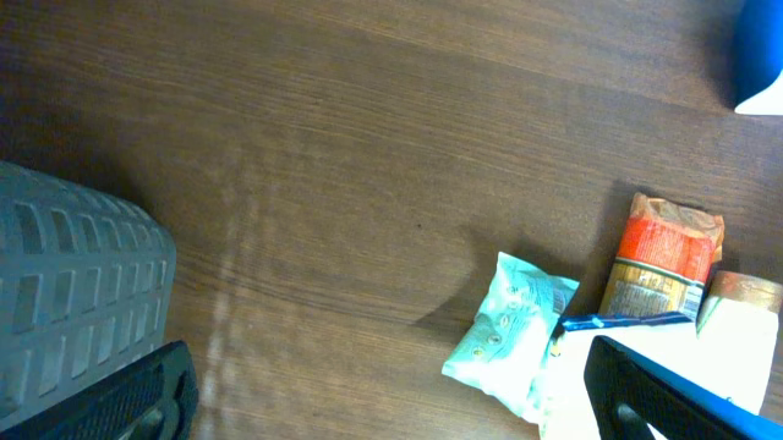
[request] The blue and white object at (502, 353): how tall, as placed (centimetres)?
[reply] 5.7 centimeters.
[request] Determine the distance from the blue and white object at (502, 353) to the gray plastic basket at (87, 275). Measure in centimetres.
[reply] 29.8 centimeters.
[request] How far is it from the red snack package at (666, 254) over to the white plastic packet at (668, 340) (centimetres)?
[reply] 7.9 centimeters.
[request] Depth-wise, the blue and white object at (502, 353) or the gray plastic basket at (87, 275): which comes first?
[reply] The gray plastic basket.
